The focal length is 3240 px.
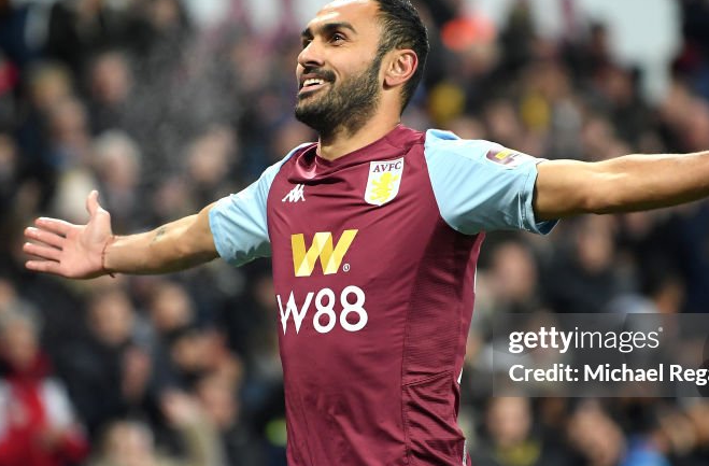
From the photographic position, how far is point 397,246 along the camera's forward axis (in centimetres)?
930

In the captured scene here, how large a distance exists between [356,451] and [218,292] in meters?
12.3

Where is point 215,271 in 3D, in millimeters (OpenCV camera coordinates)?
(-934, 261, 21791)

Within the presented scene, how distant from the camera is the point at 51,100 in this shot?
21.8 metres

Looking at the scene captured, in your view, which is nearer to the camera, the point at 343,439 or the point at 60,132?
the point at 343,439

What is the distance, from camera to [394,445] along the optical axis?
920 centimetres

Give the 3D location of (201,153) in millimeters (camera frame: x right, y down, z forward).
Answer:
(-1055, -550, 22355)

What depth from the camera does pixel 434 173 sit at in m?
9.39

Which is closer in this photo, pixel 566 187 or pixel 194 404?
pixel 566 187

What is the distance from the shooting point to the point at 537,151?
82.0 ft

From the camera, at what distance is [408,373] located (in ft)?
30.4

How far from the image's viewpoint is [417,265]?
30.5 feet

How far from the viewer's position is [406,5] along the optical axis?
404 inches

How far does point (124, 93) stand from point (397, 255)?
13.8 metres

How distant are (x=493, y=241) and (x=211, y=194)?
83.0 inches

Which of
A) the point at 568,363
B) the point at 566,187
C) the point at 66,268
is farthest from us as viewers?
the point at 568,363

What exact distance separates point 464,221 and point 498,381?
11044 mm

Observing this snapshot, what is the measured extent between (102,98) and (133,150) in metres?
0.53

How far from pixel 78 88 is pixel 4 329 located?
5302 millimetres

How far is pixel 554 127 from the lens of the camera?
84.8 ft

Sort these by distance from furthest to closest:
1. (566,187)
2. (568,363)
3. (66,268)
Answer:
(568,363) > (66,268) > (566,187)

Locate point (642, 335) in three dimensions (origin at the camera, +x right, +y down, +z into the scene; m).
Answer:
(1.55, 0.55, 17.36)

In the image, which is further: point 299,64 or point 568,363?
point 568,363
